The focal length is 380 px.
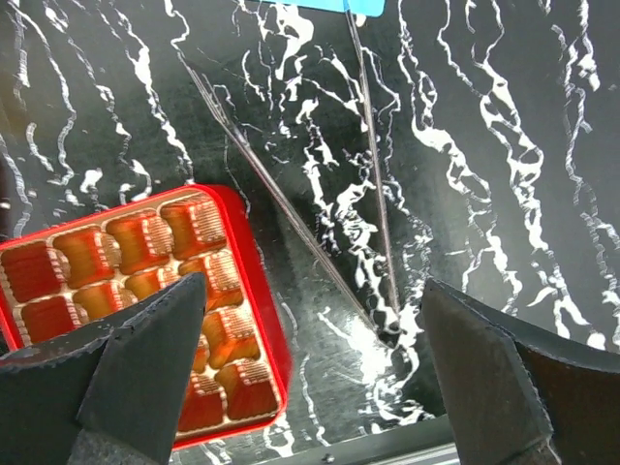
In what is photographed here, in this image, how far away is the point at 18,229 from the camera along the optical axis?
32.5 centimetres

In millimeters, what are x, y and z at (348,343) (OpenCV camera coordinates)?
(30, 91, 325)

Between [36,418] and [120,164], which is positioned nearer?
[36,418]

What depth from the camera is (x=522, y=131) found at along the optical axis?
0.970 ft

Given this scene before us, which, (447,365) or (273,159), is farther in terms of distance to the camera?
(273,159)

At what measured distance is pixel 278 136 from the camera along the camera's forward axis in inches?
12.00

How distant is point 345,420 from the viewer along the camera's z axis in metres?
0.335

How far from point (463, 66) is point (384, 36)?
66 mm

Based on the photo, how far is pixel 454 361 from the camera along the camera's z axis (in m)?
0.112

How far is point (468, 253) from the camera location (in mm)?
310

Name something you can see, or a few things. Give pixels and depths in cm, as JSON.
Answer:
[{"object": "tin", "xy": [126, 291], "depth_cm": 31.7}]

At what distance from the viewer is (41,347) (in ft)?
0.270

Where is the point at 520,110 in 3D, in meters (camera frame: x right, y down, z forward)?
(0.162, -0.098, 0.294)

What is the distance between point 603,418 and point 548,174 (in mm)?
292

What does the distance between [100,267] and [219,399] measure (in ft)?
0.483

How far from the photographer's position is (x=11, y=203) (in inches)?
12.68

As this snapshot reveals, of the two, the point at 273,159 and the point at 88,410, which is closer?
the point at 88,410

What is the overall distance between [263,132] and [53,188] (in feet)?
0.608
